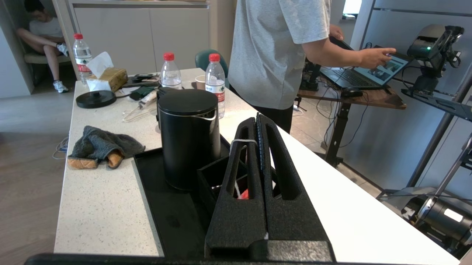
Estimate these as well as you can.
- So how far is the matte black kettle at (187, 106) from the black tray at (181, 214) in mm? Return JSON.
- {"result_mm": 210}
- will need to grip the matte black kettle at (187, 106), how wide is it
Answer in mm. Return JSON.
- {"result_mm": 116}
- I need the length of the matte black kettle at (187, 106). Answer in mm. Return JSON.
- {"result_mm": 214}
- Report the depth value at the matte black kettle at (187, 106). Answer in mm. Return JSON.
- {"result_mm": 448}
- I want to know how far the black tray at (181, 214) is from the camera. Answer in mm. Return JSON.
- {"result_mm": 460}
